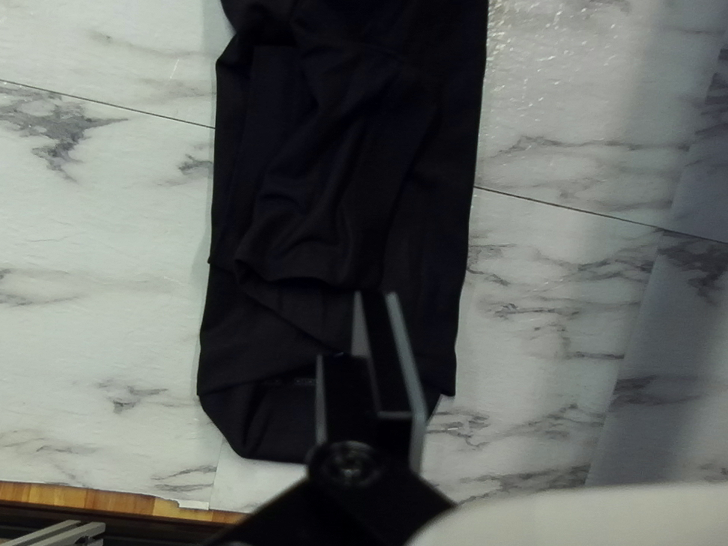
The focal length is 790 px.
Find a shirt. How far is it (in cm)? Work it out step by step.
Pixel: (363, 156)
Edge pixels: (213, 181), (473, 181)
Size in the image = 473 − 213 = 260 px
Actual size ≈ 18.5 cm
Depth = focal length × actual size ÷ size in the image = 790 × 18.5 ÷ 260 = 56.2 cm
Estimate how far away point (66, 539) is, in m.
0.543
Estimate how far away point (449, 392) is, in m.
0.602
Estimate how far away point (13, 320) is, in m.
0.538
